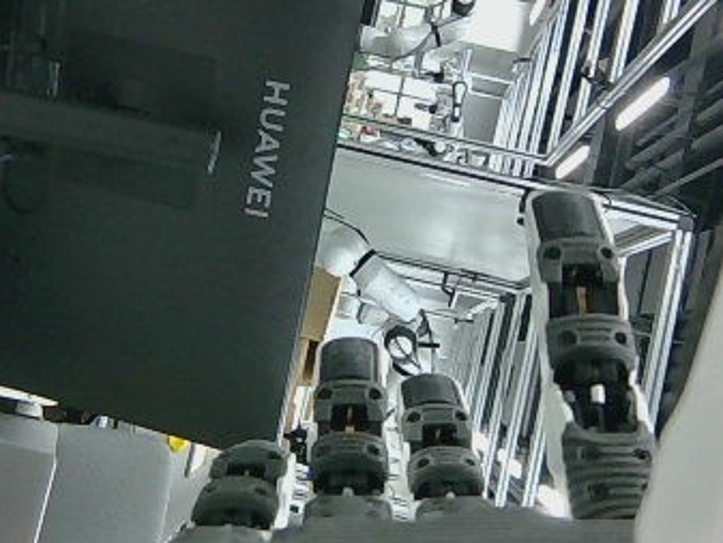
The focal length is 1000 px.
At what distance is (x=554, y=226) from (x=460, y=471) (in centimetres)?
6.7

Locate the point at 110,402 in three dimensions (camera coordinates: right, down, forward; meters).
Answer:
(-0.210, 0.109, 0.837)

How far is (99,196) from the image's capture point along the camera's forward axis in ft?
2.603

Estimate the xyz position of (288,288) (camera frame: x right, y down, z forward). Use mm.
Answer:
(-57, 14, 786)

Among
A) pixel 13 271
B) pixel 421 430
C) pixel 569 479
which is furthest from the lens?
pixel 13 271

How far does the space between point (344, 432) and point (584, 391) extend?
0.060 metres

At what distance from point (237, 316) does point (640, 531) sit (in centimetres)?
72.9

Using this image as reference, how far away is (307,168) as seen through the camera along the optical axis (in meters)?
0.751

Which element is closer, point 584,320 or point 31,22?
point 584,320

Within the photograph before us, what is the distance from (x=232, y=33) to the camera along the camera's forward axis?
73.1 centimetres

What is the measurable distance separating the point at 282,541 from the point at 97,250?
739 millimetres

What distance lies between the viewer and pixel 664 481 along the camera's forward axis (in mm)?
77

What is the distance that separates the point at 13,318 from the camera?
2.746 ft

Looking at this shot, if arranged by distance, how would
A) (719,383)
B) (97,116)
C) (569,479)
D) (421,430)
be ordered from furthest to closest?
1. (97,116)
2. (421,430)
3. (569,479)
4. (719,383)

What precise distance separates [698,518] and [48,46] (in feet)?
2.488

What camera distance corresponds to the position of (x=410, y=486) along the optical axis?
23.8cm

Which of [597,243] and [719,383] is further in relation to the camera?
[597,243]

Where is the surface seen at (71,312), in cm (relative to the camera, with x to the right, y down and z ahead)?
(-23.8, 3.4, 82.4)

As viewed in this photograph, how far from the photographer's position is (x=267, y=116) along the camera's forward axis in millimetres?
743

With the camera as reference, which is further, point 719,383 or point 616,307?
point 616,307

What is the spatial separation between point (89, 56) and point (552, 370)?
0.633 m

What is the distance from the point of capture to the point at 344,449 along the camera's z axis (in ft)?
0.735

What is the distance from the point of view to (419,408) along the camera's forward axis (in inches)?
10.24
